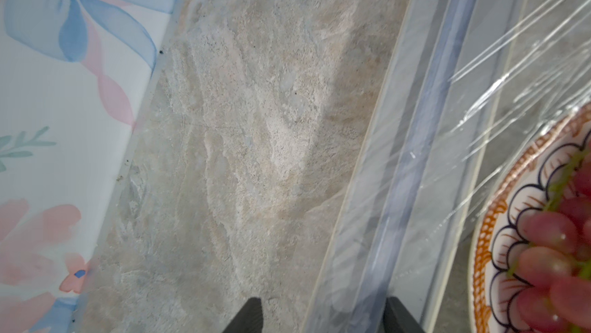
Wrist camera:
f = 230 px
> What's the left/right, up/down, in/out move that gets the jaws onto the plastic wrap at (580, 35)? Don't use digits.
One hundred sixty-four millimetres to the right, ninety-six millimetres up, one hundred seven millimetres forward
